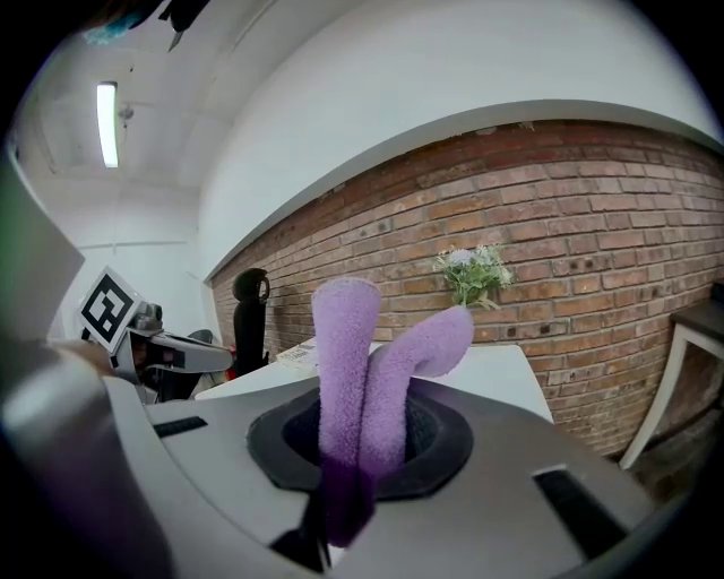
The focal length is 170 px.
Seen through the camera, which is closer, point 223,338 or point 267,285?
point 267,285

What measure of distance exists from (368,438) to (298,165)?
88.7cm

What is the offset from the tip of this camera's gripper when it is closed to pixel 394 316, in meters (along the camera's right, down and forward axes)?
(0.117, 0.055, 0.524)

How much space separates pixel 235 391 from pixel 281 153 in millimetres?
1054

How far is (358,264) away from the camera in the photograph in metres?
0.696

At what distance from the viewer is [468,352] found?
1.499 ft

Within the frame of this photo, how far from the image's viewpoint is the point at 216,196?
1426 mm

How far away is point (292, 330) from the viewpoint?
3.295ft

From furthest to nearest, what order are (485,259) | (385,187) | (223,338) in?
(223,338)
(385,187)
(485,259)

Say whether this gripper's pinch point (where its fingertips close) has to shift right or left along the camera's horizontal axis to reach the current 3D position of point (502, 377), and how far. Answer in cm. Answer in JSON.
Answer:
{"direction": "right", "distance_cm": 31.9}

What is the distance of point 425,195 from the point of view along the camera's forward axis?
1.716 ft

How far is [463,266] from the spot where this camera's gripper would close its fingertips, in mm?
393

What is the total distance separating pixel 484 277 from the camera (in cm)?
35.4

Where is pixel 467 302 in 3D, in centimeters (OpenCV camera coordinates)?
(26.6, 3.9, 40.2)

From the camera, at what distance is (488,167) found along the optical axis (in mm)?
403

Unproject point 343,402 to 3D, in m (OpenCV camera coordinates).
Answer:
(-0.009, 0.048, 0.063)

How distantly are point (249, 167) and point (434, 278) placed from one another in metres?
1.360

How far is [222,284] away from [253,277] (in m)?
1.680

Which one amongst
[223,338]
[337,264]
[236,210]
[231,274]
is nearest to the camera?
[337,264]

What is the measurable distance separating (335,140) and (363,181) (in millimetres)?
195

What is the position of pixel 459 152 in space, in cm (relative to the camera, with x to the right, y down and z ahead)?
(31.6, -45.1, 43.8)

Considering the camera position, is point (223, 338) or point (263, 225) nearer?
point (263, 225)

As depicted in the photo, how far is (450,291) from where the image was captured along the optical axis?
51.6cm

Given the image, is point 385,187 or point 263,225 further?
point 263,225

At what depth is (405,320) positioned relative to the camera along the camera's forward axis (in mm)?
608

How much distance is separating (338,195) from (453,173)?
18.83 inches

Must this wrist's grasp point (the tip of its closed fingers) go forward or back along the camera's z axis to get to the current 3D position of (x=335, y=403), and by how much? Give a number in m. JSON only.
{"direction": "back", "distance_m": 0.044}
